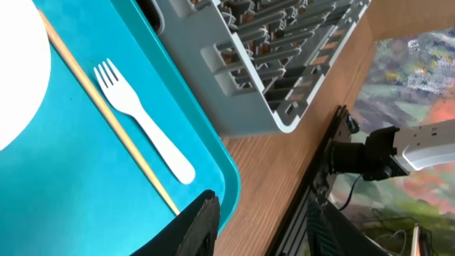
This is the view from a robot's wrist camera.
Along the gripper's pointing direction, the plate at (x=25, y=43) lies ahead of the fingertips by 13 cm.
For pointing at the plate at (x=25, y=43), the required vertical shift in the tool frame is up.
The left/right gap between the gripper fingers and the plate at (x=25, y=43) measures 18 cm to the left.
